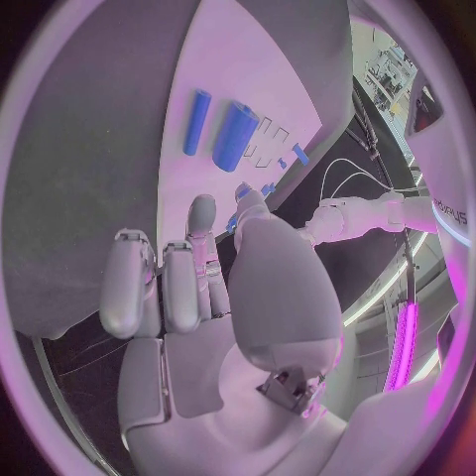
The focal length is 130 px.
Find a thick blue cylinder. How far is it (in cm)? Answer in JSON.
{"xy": [240, 123], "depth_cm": 11.0}
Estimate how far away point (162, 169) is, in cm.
12.2
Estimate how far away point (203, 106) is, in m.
0.09
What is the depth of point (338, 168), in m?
0.56
